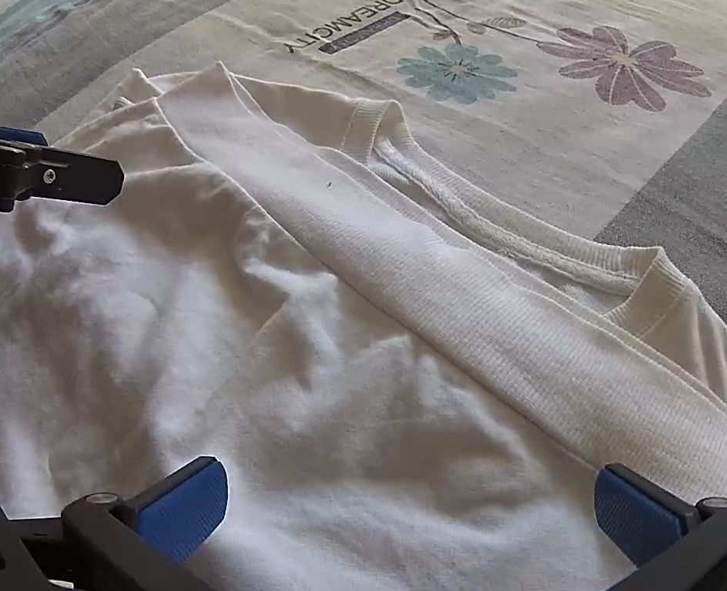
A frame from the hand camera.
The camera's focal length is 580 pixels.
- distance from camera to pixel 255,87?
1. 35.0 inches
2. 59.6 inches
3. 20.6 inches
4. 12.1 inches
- 4
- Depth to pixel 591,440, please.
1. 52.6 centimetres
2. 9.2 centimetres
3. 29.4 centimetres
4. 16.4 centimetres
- 4
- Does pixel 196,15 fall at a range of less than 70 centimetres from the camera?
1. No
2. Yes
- 2
